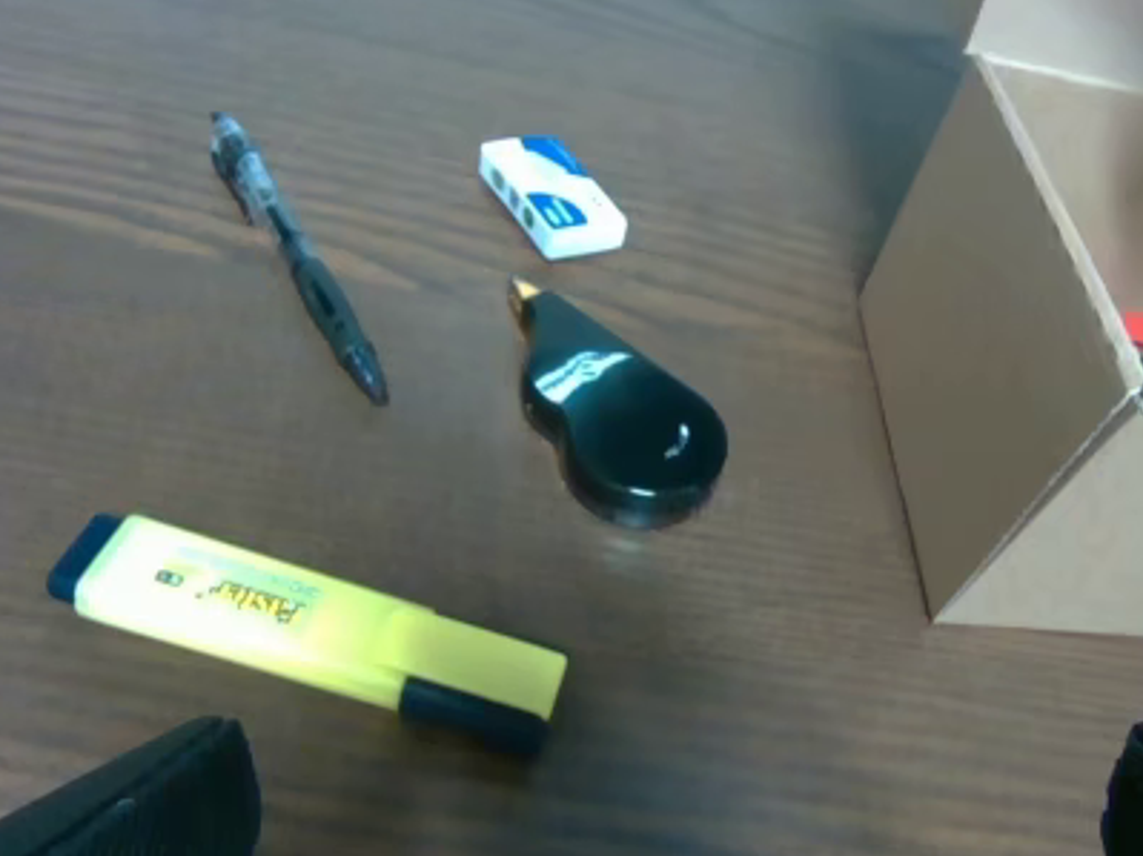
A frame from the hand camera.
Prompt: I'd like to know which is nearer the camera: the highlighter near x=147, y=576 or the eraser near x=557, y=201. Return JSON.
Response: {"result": "highlighter"}

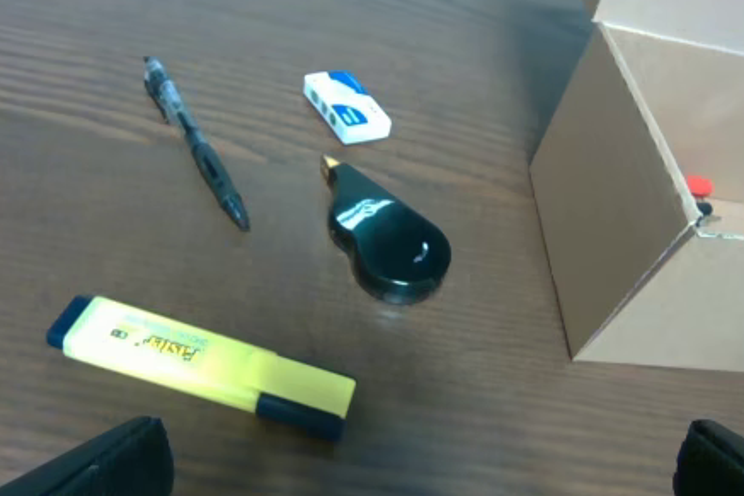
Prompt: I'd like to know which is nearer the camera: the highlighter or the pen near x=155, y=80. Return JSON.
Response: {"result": "highlighter"}

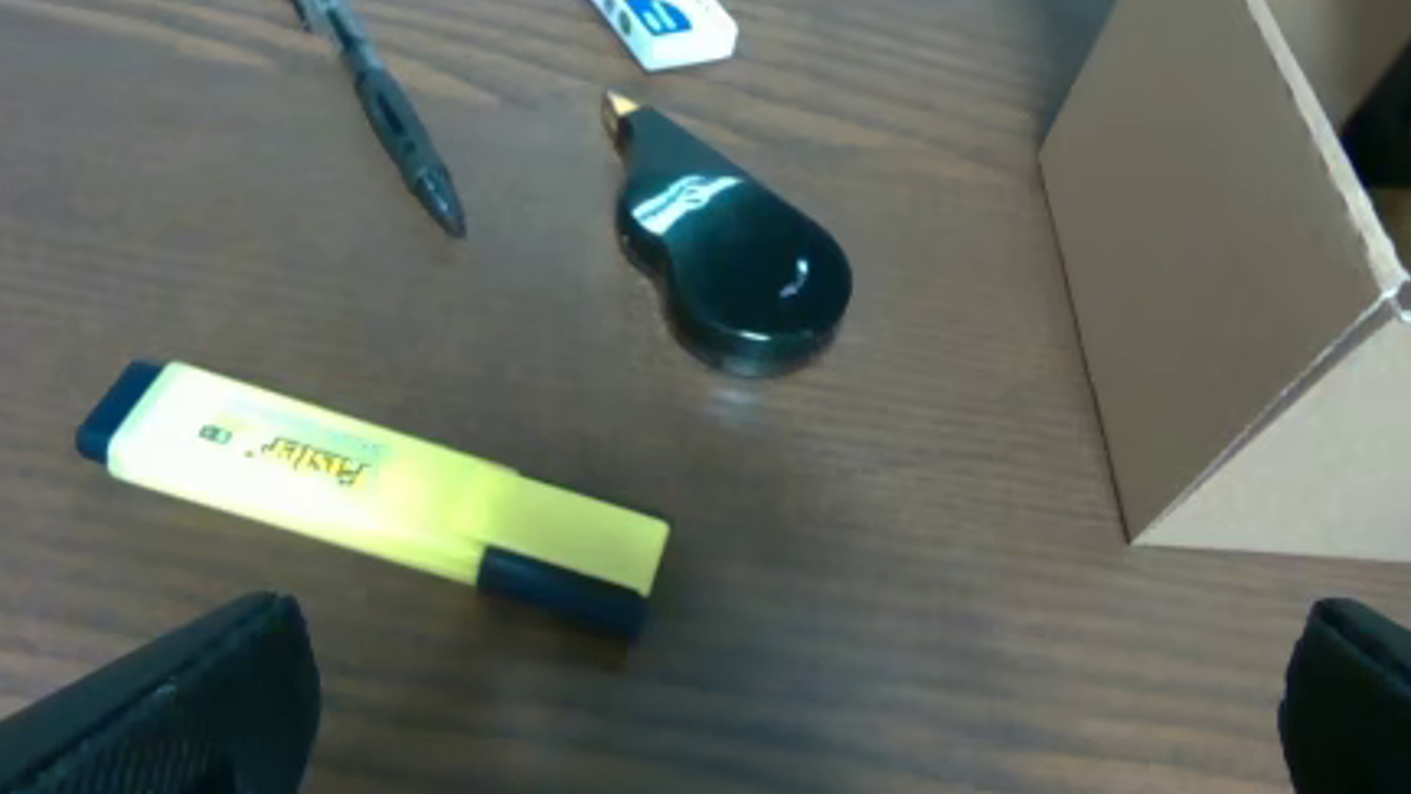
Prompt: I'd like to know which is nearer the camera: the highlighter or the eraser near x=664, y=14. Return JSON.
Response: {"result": "highlighter"}

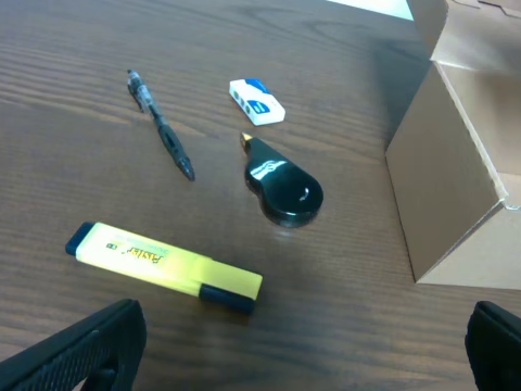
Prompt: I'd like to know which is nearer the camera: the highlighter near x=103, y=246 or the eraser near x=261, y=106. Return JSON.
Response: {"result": "highlighter"}

